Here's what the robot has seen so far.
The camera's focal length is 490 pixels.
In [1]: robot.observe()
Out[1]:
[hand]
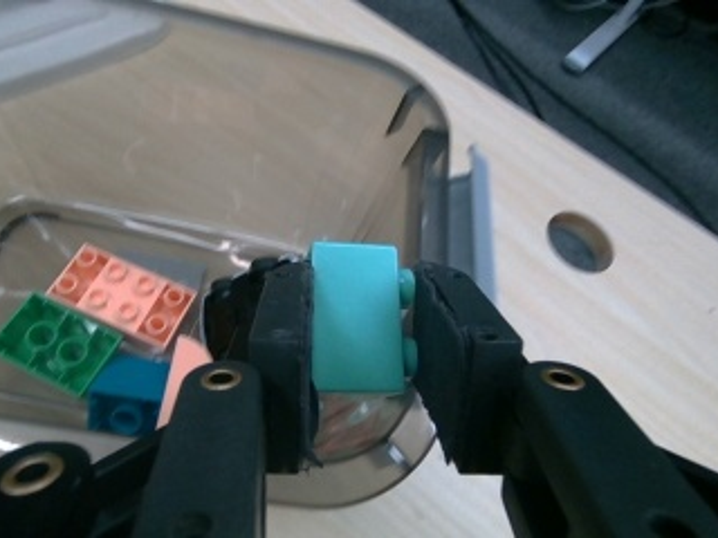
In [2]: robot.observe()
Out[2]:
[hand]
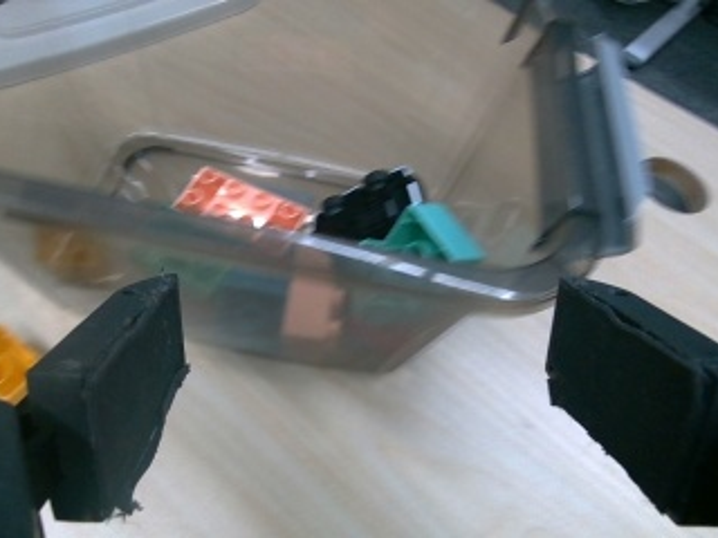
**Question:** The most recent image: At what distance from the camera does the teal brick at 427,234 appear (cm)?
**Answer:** 20.1

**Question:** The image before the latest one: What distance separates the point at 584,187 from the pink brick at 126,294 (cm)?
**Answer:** 32.8

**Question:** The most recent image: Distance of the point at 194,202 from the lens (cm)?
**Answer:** 24.5

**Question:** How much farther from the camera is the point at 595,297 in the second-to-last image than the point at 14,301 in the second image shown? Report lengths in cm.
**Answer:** 10.0

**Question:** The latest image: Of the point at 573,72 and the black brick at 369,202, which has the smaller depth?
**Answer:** point at 573,72

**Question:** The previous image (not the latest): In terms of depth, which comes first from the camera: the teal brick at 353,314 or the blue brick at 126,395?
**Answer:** teal brick

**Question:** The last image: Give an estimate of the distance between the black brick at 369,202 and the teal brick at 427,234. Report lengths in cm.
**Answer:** 5.3

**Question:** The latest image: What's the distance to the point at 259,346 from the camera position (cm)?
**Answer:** 23.1

